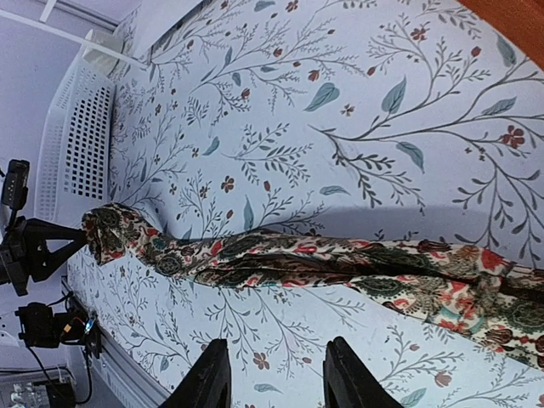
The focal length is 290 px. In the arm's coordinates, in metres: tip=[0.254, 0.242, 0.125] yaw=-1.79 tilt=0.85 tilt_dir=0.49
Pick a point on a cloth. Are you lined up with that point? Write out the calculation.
Cloth: at (465, 289)
Spot straight below the gripper: (369, 301)
Offset right in the picture ≈ 0.062 m
Offset up in the picture ≈ 0.007 m
Picture right, in the arm's axes = (cos(yaw), sin(yaw)) = (cos(-1.79), sin(-1.79)) = (-0.217, -0.976)
Picture up, in the arm's axes = (-sin(yaw), cos(yaw)) = (0.976, -0.217)
Move = offset right · picture right + offset up · picture up = 0.062 · (-0.217, -0.976) + 0.007 · (0.976, -0.217) = (-0.007, -0.062) m
New position = tip + move = (0.254, 0.242) + (-0.007, -0.062) = (0.247, 0.180) m
Distance to move = √((-0.007)² + (-0.062)²) = 0.062 m
Lined up (within 0.02 m)? 0.062 ≥ 0.02, so no
